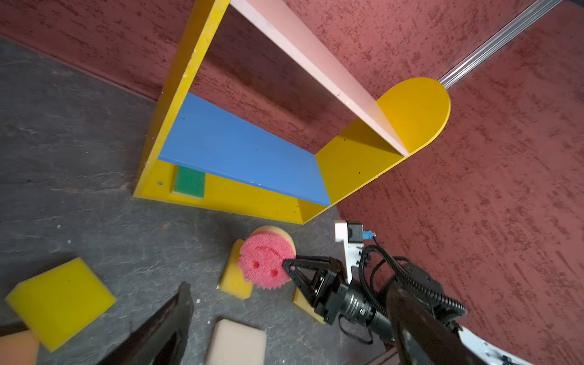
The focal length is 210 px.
Is the yellow sponge at (59,300) horizontally offset to the right of the gripper?
Options: Yes | No

No

Is the yellow sponge at (59,300) to the left or right of the round pink-backed sponge at (268,246) in the image?
Options: left | right

left

